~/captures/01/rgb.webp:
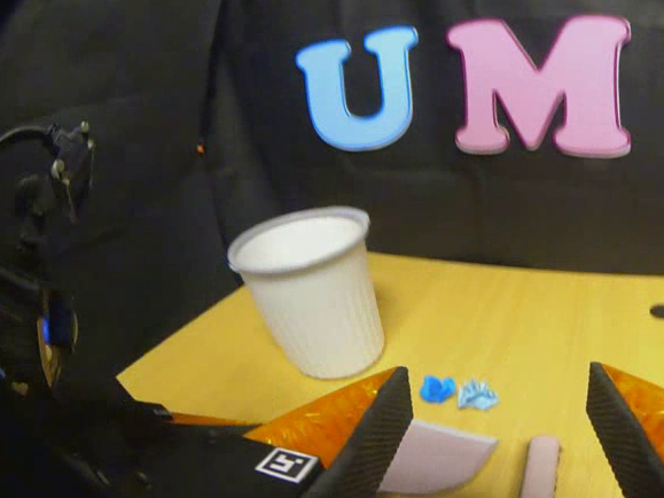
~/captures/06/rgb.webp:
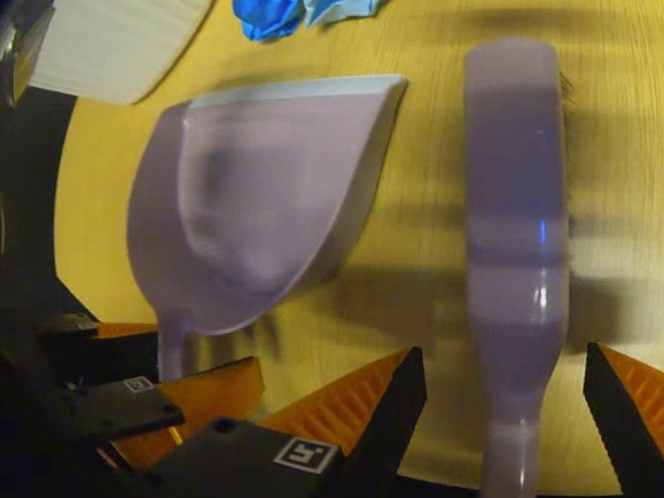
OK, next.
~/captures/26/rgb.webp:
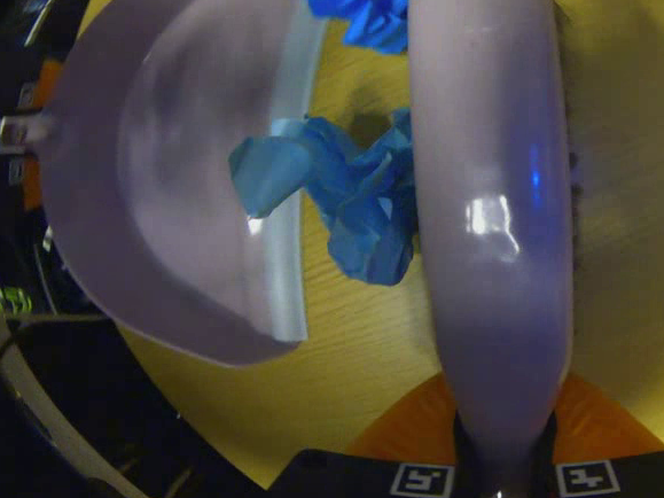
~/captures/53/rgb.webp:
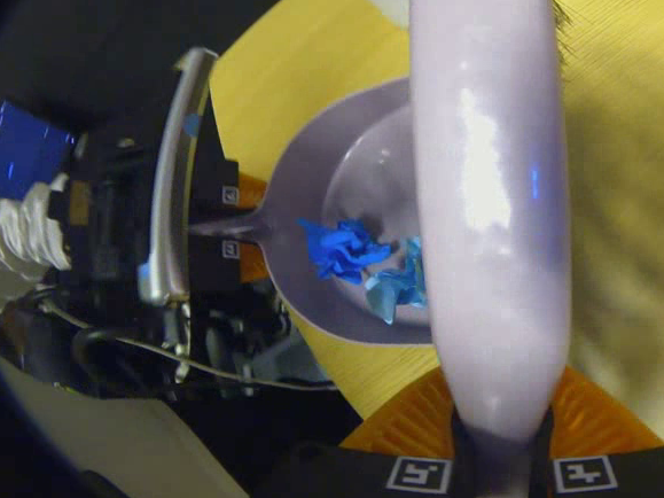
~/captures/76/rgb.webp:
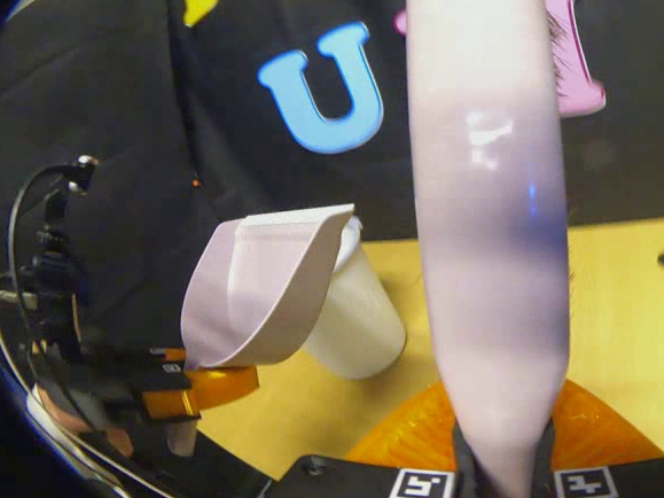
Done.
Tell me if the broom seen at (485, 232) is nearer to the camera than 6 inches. Yep
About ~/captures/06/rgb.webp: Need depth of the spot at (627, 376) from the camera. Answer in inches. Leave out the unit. 3.4
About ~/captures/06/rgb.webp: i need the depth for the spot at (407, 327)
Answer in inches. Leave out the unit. 7.4
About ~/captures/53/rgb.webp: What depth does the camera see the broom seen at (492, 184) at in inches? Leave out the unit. 2.6
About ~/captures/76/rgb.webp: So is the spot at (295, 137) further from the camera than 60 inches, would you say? Nope
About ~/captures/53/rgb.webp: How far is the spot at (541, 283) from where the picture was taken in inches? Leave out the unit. 2.7
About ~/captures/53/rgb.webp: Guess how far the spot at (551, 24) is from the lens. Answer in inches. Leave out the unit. 2.2
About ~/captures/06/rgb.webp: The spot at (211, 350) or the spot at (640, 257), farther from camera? spot at (211, 350)
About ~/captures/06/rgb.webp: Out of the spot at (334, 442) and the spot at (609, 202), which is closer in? spot at (334, 442)
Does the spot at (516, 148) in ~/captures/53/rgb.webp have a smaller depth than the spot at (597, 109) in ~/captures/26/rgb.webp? Yep
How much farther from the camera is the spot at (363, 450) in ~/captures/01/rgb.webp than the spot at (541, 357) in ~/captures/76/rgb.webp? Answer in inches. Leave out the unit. 0.9
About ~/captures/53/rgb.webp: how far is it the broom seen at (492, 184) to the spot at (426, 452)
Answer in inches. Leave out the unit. 3.0
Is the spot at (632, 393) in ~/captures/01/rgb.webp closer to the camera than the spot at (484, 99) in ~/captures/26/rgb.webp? Nope
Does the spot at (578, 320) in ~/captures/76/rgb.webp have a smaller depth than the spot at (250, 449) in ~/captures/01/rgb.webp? Nope
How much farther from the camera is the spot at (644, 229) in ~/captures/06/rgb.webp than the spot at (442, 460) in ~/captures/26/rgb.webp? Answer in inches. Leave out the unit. 1.5
